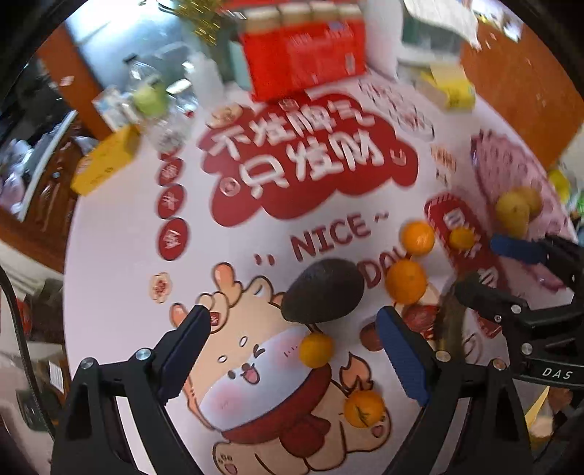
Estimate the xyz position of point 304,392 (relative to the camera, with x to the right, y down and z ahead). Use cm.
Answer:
(1.4, 14.5, 19.2)

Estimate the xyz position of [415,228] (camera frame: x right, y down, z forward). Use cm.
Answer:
(13.4, -2.1, 21.5)

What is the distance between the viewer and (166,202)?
0.300 metres

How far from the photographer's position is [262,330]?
221mm

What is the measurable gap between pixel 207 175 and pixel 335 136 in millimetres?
204

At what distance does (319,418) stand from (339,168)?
30.5cm

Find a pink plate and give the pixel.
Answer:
(511, 171)

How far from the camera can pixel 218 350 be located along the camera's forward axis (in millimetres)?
215

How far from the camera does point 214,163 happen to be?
1.044ft

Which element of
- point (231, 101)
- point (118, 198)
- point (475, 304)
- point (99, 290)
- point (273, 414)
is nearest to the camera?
point (475, 304)

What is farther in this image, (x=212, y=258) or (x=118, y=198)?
(x=118, y=198)

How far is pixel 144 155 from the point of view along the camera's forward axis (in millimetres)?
359

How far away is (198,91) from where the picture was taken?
0.348 metres

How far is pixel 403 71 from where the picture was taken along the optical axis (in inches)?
13.75

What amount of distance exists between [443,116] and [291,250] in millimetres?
435

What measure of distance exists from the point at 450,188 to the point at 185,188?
399mm

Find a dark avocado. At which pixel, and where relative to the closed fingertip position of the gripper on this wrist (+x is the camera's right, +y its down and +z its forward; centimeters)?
(323, 291), offset (2.8, 0.2, 5.5)

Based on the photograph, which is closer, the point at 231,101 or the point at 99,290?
the point at 99,290

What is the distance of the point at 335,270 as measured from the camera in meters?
0.191
